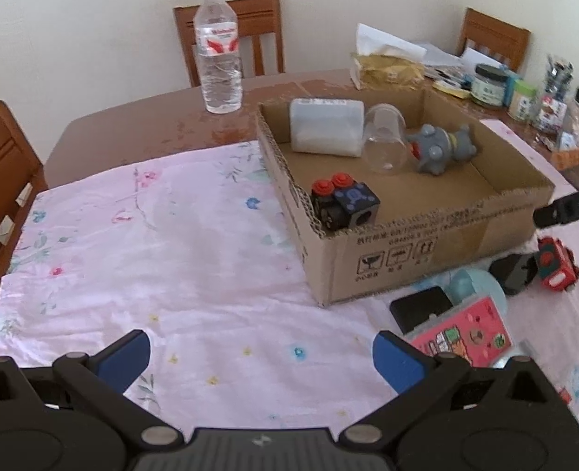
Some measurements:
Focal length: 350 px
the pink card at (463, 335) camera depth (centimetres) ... 21.4
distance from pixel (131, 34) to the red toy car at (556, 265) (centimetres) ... 134.1
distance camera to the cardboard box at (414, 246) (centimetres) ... 24.4
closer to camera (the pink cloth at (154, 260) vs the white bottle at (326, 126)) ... pink cloth
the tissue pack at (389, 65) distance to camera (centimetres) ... 57.2
